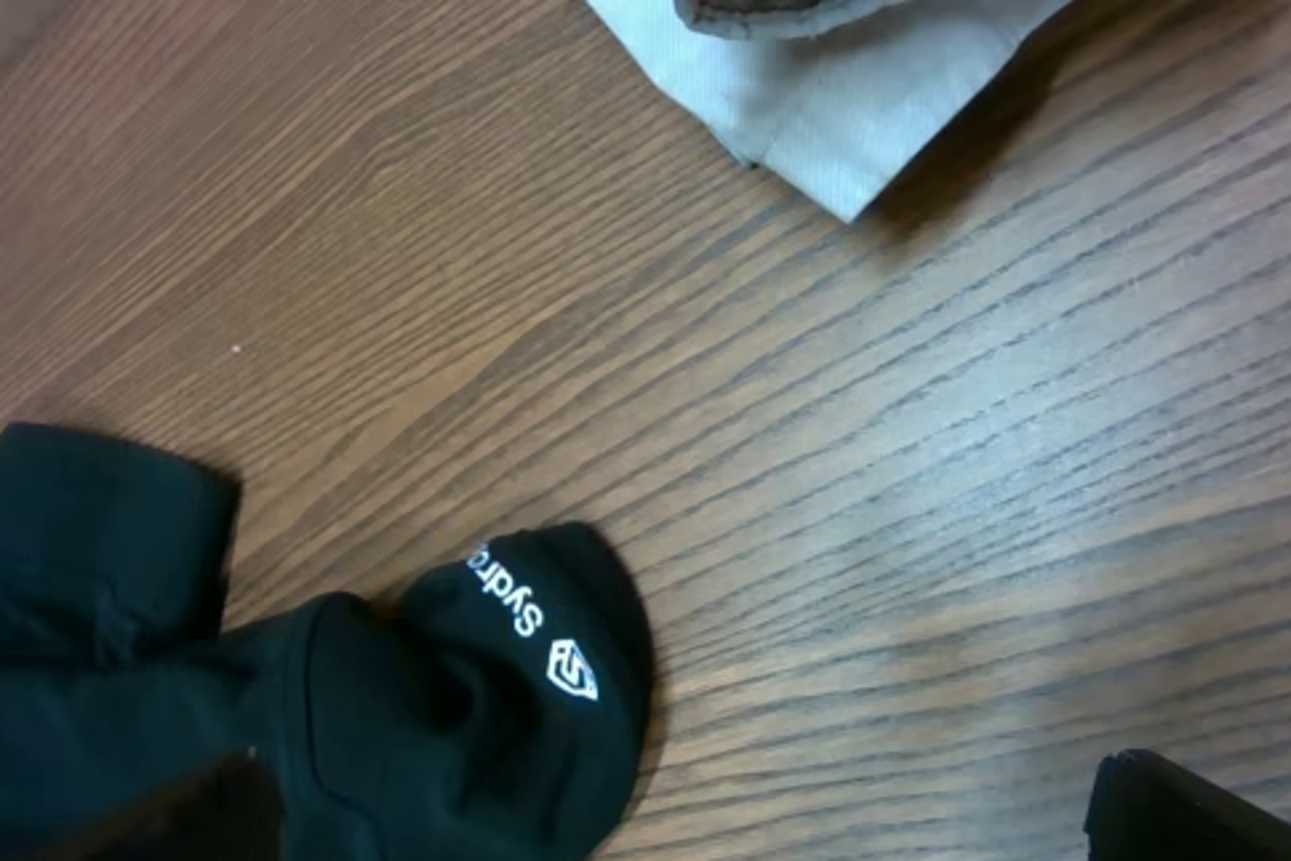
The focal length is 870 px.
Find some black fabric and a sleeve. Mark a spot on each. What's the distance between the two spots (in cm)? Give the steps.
Black fabric: pixel (46, 689), depth ≈ 31.5 cm
Sleeve: pixel (84, 545), depth ≈ 33.9 cm
Gap in the image plane ≈ 5.1 cm
Depth gap = 33.9 - 31.5 = 2.4 cm
Straight-line distance = √(gap in the image plane² + depth gap²) = √(5.1² + 2.4²) = 5.6 cm
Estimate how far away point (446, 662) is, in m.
0.264
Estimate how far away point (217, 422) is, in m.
0.339
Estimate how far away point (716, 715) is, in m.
0.248
